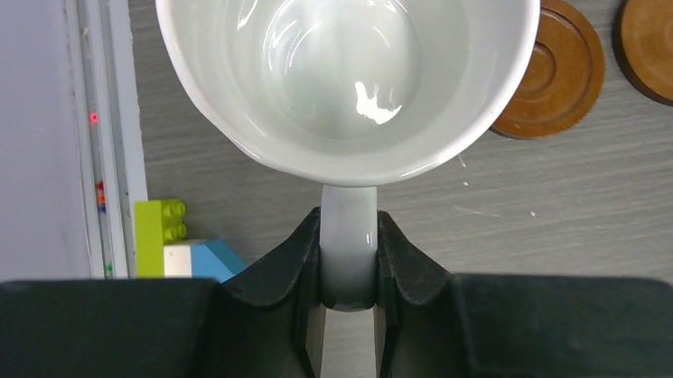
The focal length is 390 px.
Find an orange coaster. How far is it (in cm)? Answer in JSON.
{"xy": [558, 92], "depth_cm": 28.8}
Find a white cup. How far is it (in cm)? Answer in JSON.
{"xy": [350, 54], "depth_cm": 13.3}
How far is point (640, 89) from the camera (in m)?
0.292
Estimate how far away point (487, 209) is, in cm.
29.5
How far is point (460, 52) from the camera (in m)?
0.117
